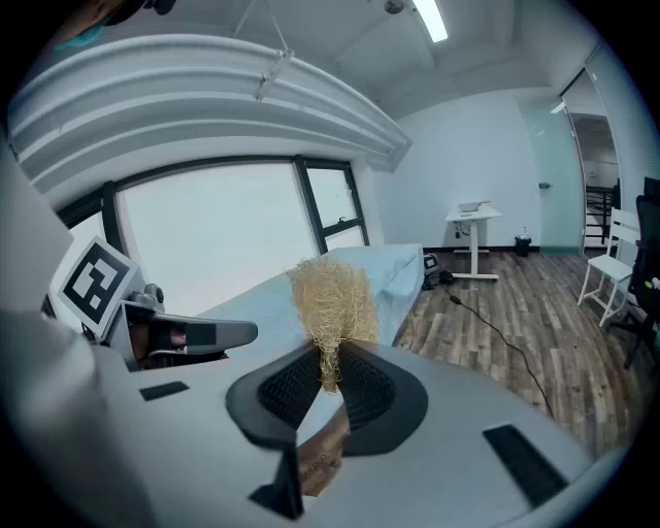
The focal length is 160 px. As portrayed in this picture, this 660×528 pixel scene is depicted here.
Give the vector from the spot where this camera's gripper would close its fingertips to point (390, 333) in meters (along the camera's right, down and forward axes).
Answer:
(0.255, 0.237, 0.473)

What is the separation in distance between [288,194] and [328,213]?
53.1cm

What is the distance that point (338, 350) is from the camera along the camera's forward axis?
0.092 m

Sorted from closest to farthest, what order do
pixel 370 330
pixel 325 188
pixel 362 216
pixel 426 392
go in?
pixel 426 392, pixel 370 330, pixel 325 188, pixel 362 216

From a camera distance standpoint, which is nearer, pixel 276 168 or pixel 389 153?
pixel 276 168

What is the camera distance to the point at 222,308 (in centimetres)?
72.2

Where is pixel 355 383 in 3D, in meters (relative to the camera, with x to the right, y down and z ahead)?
(0.015, 0.070, 0.077)

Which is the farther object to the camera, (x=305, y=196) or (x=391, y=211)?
(x=391, y=211)

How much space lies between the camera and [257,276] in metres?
1.280

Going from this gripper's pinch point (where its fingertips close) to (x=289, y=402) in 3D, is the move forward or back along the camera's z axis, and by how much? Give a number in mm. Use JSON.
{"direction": "back", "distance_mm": 42}

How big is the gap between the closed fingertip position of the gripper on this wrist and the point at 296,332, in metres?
0.358

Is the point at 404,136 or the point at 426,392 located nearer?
the point at 426,392

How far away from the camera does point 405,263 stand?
74.5 cm

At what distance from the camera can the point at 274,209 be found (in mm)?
1373

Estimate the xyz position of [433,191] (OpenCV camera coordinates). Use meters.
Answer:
(1.614, -1.107, 2.029)

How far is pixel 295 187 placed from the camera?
1.509m

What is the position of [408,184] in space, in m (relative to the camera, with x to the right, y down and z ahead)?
(1.300, -1.288, 2.233)

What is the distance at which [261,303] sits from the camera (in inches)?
26.58

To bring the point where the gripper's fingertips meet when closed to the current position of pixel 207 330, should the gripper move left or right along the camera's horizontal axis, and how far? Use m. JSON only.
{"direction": "left", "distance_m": 0.096}

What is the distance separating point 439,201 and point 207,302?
122.00 inches

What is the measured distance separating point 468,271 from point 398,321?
1.720m

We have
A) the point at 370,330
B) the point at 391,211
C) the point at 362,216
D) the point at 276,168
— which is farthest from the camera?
the point at 391,211

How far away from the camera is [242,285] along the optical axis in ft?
3.913

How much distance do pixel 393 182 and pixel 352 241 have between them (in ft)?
4.512

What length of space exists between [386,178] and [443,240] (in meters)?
1.371

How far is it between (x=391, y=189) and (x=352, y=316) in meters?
2.790

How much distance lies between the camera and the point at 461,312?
110.1cm
